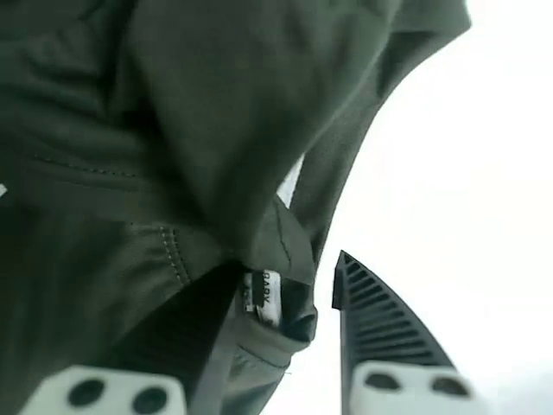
excess range of the surface at x=468, y=270 relative to the surface at x=365, y=320 (meters) = 0.046
excess range of the surface at x=435, y=205 relative to the surface at x=409, y=343 (meters) = 0.047
excess range of the surface at x=481, y=262 relative to the surface at x=16, y=198 (meters) = 0.021
the surface at x=444, y=133 camera distance (meters) = 0.126
